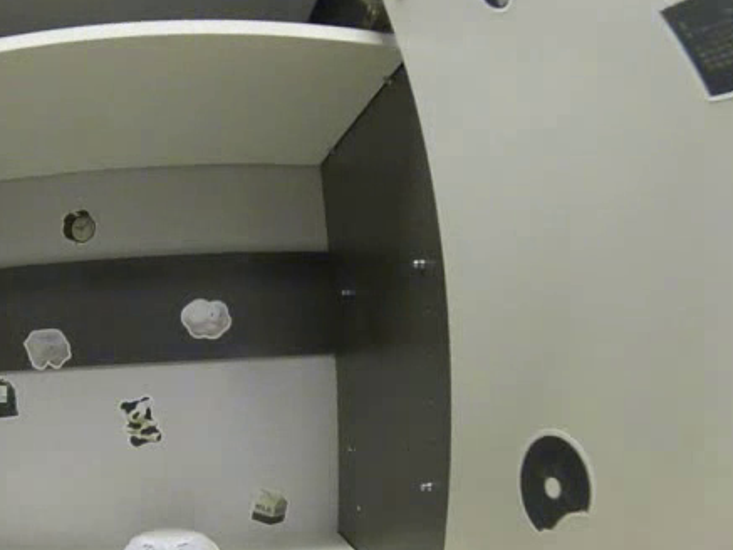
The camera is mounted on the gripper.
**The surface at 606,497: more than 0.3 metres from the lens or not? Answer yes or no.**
No.

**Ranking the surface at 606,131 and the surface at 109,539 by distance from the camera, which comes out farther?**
surface at 109,539

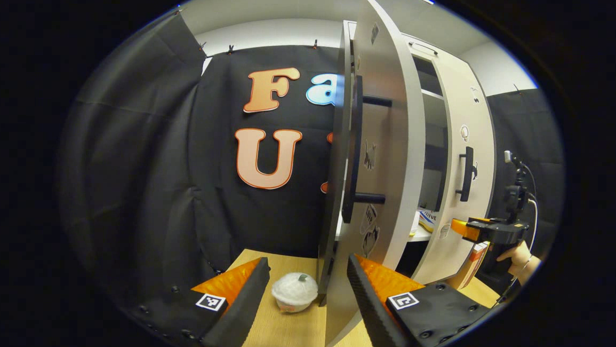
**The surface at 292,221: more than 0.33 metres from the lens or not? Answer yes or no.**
Yes.

